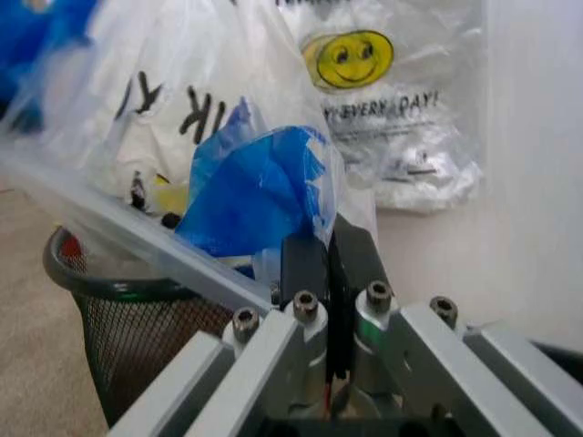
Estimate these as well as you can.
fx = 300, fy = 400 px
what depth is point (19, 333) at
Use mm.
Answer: Close to 623 mm.
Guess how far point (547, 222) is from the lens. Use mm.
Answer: Around 386 mm.
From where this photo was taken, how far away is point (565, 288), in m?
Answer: It's 0.394 m away.
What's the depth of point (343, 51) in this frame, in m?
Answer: Point (343, 51) sits about 0.429 m away.
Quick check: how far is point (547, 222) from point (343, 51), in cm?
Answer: About 32.4 cm.
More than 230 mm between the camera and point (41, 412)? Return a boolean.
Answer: true
